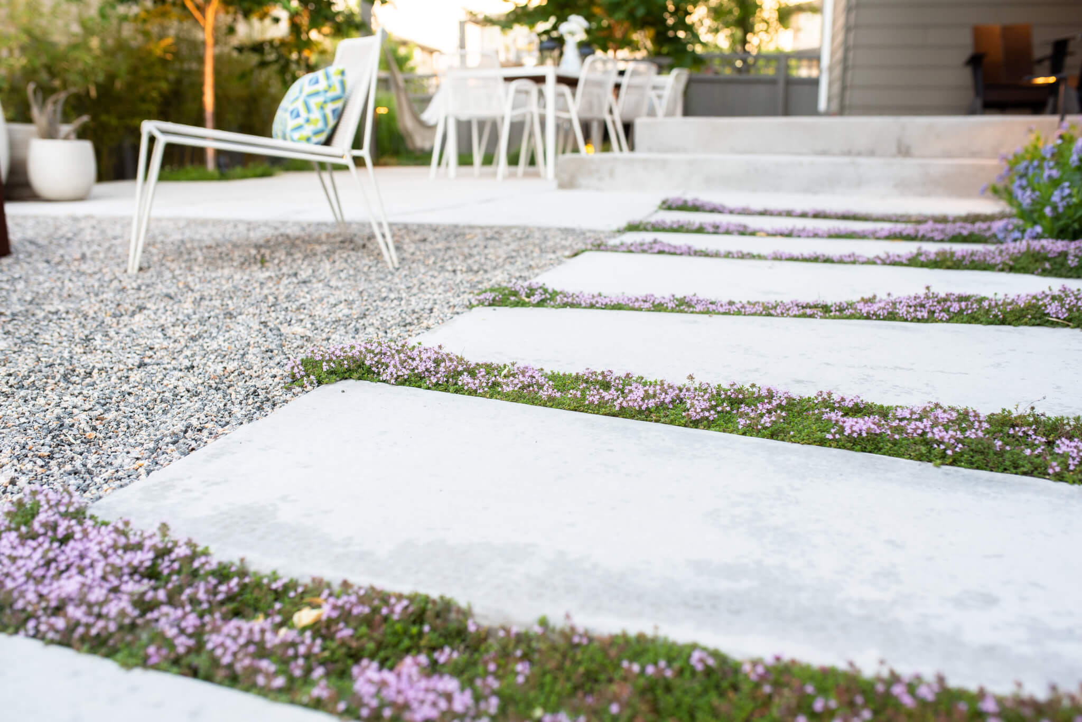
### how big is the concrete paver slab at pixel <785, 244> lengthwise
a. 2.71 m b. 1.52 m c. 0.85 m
b. 1.52 m

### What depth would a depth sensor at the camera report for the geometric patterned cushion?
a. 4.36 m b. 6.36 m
a. 4.36 m

